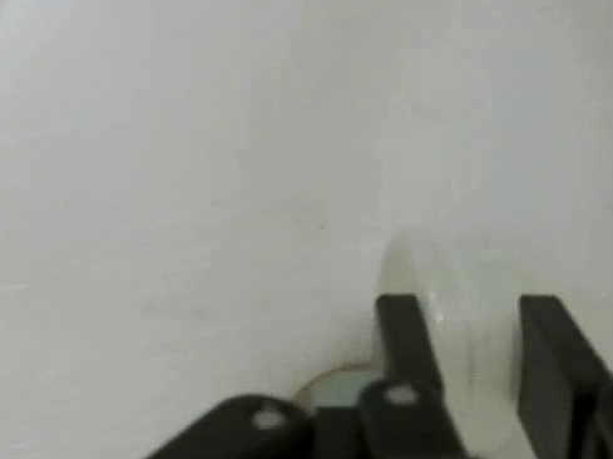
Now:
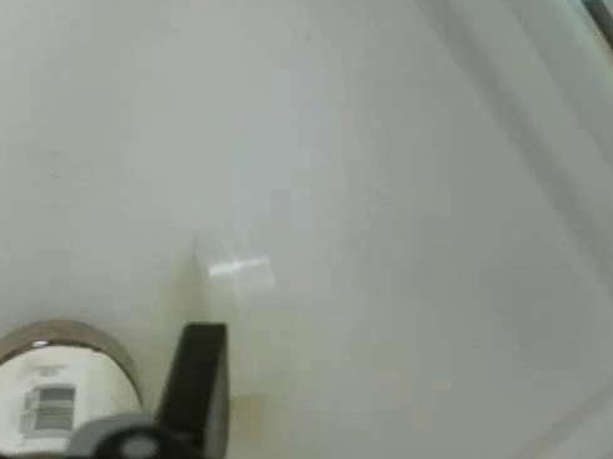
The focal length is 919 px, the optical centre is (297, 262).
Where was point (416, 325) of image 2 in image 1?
out of view
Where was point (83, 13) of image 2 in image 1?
[310, 50]
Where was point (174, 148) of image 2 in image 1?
[426, 164]
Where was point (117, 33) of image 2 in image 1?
[348, 61]
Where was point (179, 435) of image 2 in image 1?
on the gripper
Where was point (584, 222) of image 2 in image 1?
out of view
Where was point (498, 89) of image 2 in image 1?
out of view
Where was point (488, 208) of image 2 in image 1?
out of view
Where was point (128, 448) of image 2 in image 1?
on the gripper
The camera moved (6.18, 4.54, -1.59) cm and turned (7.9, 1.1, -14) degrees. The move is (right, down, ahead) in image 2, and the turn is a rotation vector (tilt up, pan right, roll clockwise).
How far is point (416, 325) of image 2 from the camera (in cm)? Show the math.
In image 1: out of view, so can't triangulate
Estimated depth ≈ 27.3 cm
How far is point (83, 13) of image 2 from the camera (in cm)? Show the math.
In image 1: (310, 50)
Lens distortion: small
Corrected for the turn = (310, 50) rotated by (-7.9, -1.1, 14) degrees = (327, 186)
Disparity in x = 327 - 83 = 244 px
Pixels from centre = 327 - 297 = 30 px
Depth = (focal length · move right - pixels from centre · move ahead) / disparity = (919 · 6.18 - 30 · (-1.59)) / 244 = (5679.42 - (-47.7)) / 244 = 5727.12 / 244 = 23.5 cm
